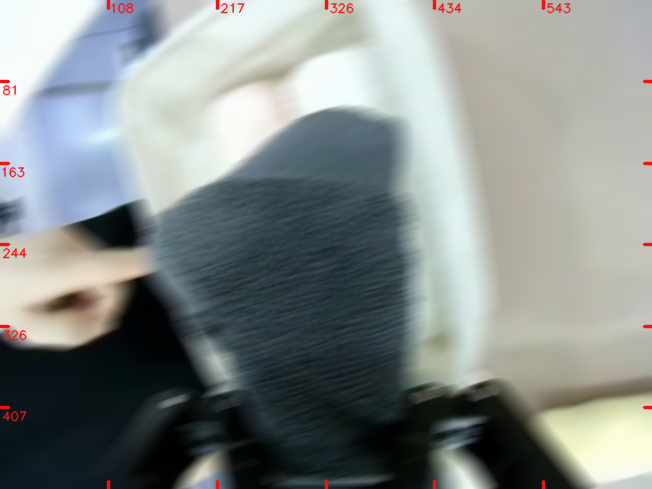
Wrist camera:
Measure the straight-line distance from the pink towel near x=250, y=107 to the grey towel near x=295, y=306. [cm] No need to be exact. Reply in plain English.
They're about 22 centimeters apart.
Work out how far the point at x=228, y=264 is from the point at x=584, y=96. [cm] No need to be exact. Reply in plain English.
The distance is about 27 centimeters.
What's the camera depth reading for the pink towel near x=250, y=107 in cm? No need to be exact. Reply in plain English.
26 centimeters from the camera.
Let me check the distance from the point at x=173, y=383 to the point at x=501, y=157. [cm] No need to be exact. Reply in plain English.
Close to 42 centimeters.
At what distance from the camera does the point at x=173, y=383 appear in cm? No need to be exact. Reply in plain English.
40 centimeters, roughly.
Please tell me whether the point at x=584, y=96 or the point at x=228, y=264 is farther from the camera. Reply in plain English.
That's the point at x=584, y=96.
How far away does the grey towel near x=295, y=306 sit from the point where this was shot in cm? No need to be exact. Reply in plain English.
9 centimeters, roughly.
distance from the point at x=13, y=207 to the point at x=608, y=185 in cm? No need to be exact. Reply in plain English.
About 402 centimeters.
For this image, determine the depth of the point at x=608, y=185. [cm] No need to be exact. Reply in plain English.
The depth is 22 centimeters.
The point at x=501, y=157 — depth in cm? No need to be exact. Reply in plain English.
25 centimeters from the camera.
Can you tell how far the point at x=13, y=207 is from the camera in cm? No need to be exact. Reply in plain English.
I'd say 262 centimeters.
